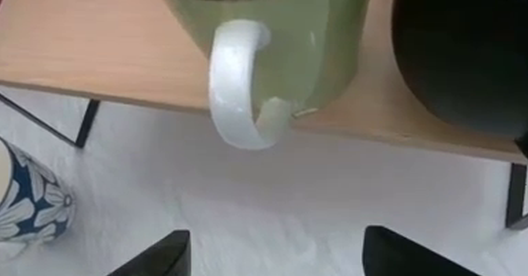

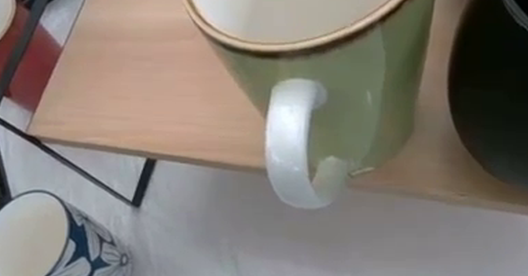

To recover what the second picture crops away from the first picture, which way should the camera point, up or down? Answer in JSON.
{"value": "down"}
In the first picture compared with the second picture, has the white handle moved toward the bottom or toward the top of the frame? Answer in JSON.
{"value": "toward the top"}
